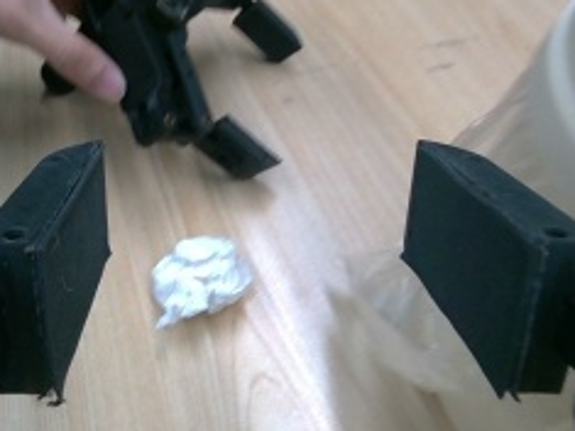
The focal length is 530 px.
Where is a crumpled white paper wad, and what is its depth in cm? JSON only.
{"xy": [199, 280], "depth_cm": 21.9}
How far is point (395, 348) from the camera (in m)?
0.21
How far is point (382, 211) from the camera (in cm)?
26.0
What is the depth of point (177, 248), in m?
0.23
